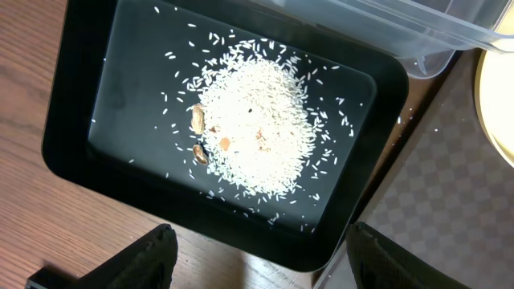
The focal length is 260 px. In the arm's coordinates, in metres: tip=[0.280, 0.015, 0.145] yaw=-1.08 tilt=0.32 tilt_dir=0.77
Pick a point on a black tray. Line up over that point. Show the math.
Black tray: pixel (90, 148)
Going straight down, the gripper lands at: (272, 156)
Error right in the picture ≈ -0.190 m
Error up in the picture ≈ 0.002 m
Picture right, in the arm's axes = (cos(yaw), sin(yaw)) = (cos(-1.08), sin(-1.08)) = (0.471, -0.882)
Picture up, in the arm's axes = (-sin(yaw), cos(yaw)) = (0.882, 0.471)
Move = error right × picture right + error up × picture up = -0.190 × (0.471, -0.882) + 0.002 × (0.882, 0.471) = (-0.088, 0.169) m
New position = tip + move = (0.280, 0.015) + (-0.088, 0.169) = (0.192, 0.184) m
Distance to move = √((-0.088)² + 0.169²) = 0.191 m
Already lined up (within 0.02 m)? 0.191 ≥ 0.02, so no
